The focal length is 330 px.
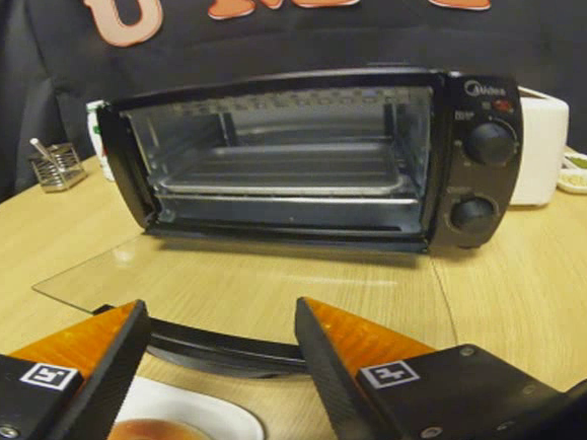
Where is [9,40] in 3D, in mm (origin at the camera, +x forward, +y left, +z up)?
(628, 910, 684)

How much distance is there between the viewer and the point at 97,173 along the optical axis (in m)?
0.613

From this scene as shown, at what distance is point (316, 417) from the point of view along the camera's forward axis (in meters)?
0.158

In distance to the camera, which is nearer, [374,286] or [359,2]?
[374,286]

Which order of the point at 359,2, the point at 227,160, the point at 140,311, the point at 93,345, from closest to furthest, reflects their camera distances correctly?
1. the point at 93,345
2. the point at 140,311
3. the point at 227,160
4. the point at 359,2

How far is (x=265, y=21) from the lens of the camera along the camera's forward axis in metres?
0.671

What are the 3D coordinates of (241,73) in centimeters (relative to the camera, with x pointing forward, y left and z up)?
(77.4, 12.1, 43.4)

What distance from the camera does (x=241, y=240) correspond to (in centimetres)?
30.3

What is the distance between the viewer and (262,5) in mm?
644

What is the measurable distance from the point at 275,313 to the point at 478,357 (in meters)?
0.174

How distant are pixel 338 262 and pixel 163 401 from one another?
194mm

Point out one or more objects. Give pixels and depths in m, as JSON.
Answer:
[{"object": "toaster oven", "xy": [312, 158], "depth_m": 0.364}, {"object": "oven door", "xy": [236, 290], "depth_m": 0.269}, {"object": "plate", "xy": [231, 422], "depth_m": 0.152}]

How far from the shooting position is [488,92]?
0.181m

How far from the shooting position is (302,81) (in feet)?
0.702

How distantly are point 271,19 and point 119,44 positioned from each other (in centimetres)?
48.6

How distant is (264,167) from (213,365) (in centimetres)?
23.7

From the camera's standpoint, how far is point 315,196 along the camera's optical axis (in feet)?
0.938

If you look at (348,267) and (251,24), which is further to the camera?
(251,24)
